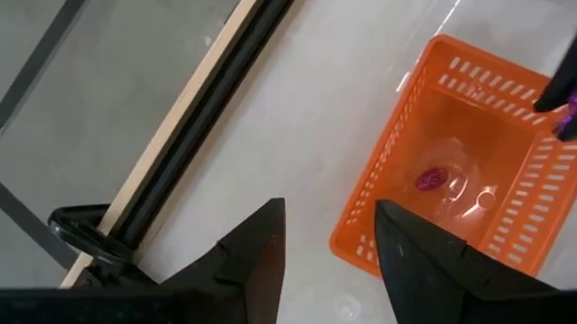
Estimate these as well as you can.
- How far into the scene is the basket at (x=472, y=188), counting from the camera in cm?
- Estimated at 26 cm.
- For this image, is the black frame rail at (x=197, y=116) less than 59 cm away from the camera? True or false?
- true
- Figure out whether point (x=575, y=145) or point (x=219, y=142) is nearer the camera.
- That's point (x=575, y=145).
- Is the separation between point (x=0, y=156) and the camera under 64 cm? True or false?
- false
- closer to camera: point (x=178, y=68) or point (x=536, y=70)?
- Point (x=536, y=70) is closest.
